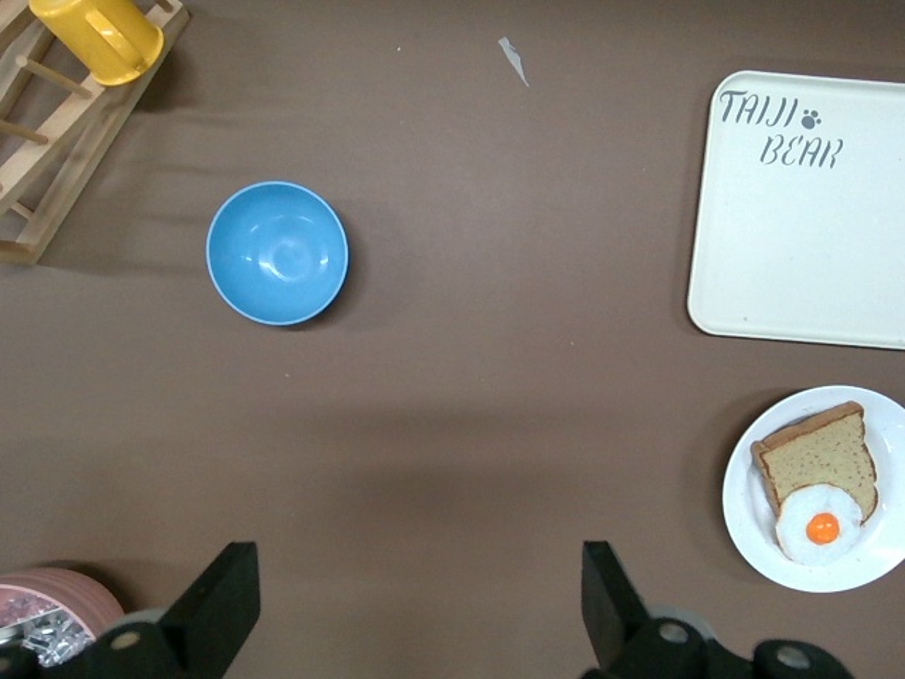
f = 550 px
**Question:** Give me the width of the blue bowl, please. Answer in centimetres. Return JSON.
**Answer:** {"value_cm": 13.3}

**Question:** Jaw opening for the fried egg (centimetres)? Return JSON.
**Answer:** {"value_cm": 8.5}

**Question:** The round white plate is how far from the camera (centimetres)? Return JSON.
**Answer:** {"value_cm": 56.9}

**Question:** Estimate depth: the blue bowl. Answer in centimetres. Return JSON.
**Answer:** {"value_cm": 56.3}

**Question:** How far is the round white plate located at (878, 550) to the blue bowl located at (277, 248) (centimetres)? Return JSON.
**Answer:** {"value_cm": 70.1}

